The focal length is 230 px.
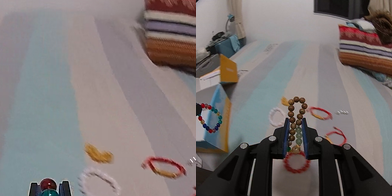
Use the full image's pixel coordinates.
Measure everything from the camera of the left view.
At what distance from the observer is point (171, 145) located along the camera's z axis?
490 millimetres

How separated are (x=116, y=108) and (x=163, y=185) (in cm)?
24.2

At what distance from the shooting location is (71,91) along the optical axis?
1.948ft

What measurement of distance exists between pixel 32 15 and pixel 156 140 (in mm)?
897

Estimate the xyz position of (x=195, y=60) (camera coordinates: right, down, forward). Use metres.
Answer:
(0.402, -0.163, 0.867)

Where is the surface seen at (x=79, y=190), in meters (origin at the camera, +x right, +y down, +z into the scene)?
(-0.026, 0.144, 0.336)

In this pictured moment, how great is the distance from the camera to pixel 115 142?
0.455m

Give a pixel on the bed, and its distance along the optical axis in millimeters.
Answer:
(43, 86), 590 millimeters

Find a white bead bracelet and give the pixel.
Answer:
(99, 188)

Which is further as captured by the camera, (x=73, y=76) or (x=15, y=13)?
(x=15, y=13)

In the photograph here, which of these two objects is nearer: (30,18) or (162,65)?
(162,65)

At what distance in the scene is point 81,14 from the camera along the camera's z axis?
45.92 inches

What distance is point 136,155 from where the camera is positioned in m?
0.435

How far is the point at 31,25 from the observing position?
97.6cm

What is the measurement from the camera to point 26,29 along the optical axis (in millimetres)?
929

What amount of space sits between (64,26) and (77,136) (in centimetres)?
72.2

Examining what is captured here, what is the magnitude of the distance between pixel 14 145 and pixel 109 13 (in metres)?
1.045

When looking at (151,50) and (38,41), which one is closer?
(38,41)

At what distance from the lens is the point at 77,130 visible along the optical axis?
464mm
